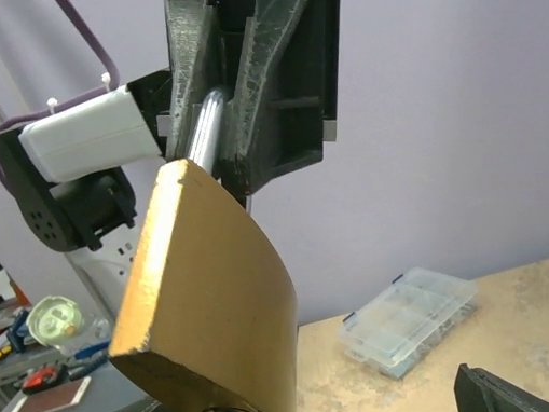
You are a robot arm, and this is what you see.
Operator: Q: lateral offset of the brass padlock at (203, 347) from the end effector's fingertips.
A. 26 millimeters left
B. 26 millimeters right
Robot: A. 26 millimeters left
